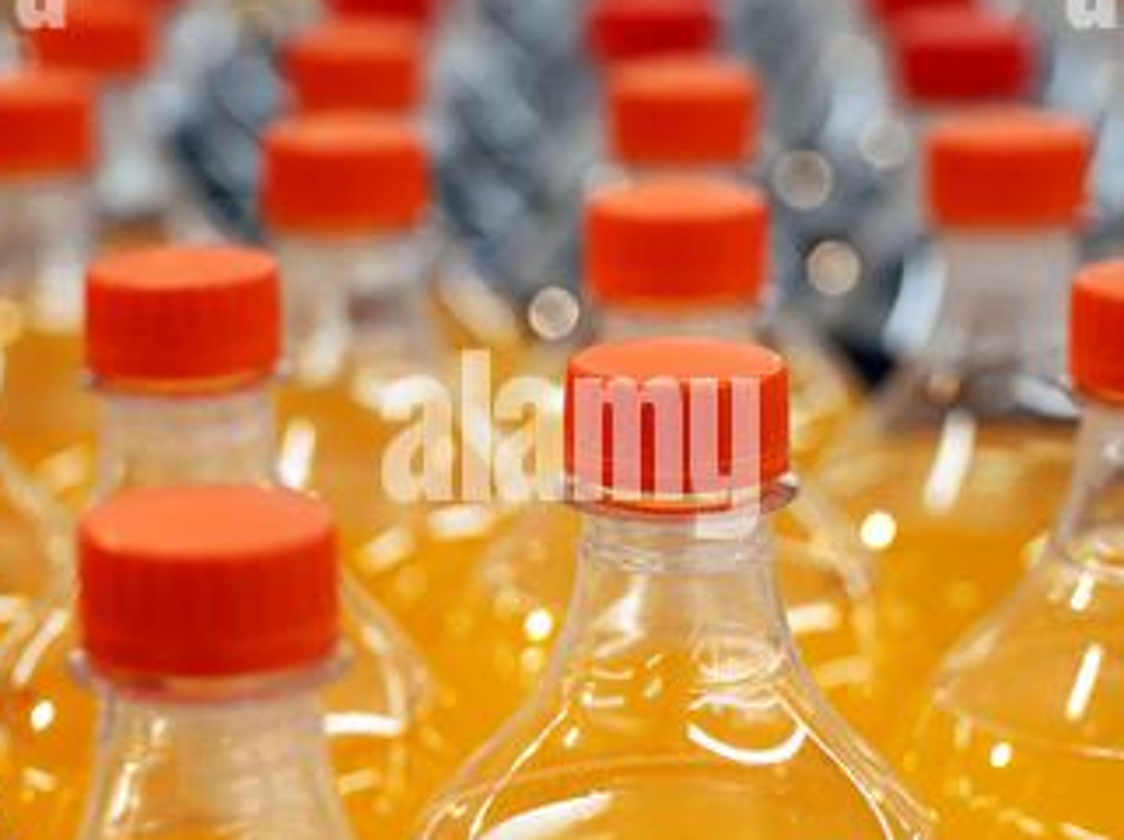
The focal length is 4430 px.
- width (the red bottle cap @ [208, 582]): 30mm
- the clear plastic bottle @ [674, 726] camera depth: 609mm
